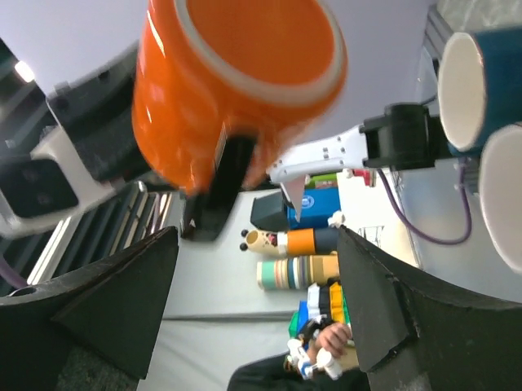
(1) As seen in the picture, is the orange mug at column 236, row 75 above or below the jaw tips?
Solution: above
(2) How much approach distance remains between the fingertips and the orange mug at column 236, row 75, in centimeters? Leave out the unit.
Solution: 2.0
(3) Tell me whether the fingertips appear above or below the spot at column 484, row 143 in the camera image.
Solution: below
